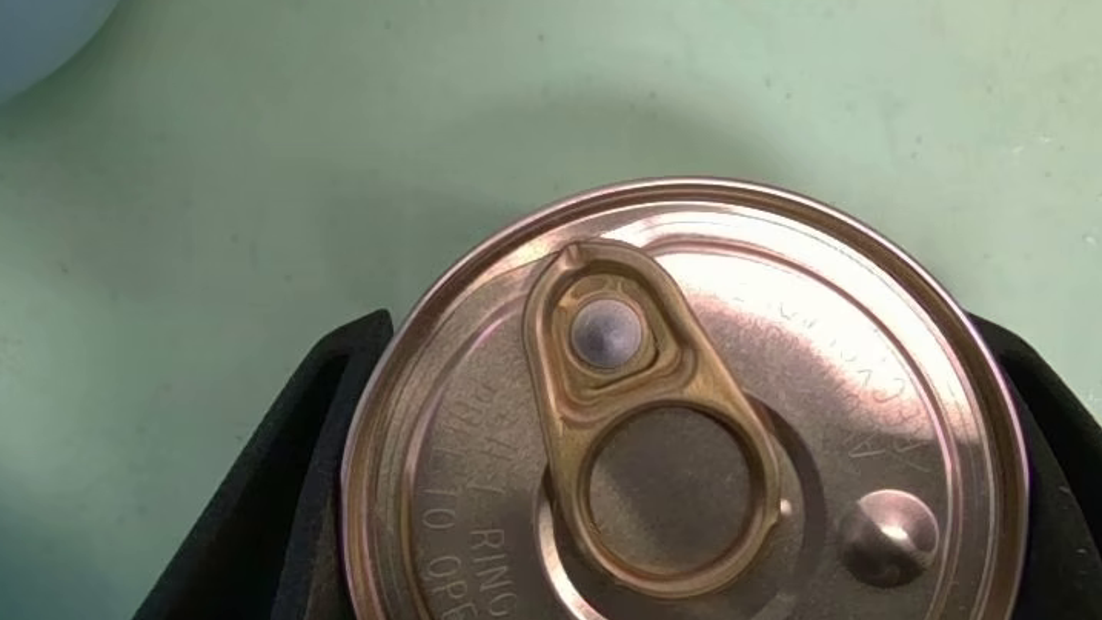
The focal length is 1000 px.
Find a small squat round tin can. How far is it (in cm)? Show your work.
Pixel: (684, 476)
Opposite edges: (343, 516), (1024, 516)
Size in pixels = 1024 - 343 = 681 px
True size ≈ 6.3 cm
Distance from the camera = focal length * true size / size in pixels = 1000 * 6.3 / 681 = 9.3 cm
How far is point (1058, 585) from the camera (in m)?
0.086
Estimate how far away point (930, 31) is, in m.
0.127
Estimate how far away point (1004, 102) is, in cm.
12.8
